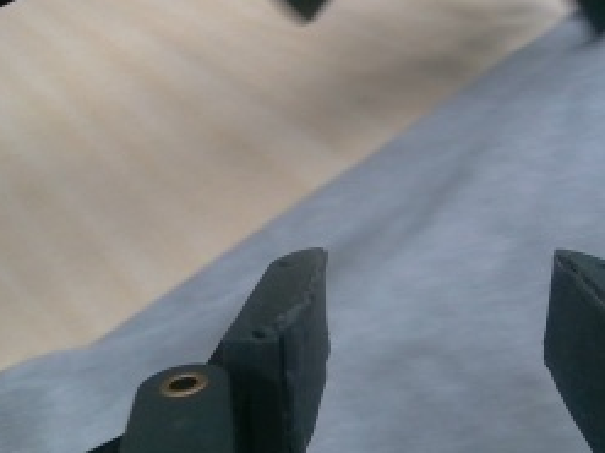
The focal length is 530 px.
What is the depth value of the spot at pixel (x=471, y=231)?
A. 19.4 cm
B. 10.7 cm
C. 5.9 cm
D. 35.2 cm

A.

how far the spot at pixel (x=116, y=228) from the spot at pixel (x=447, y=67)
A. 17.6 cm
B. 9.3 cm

A.

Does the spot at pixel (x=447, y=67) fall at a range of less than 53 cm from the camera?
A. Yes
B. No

A.

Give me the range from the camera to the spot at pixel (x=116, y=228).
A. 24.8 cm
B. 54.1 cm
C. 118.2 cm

A.

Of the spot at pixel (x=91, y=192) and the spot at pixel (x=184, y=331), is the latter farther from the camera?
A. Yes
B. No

B.

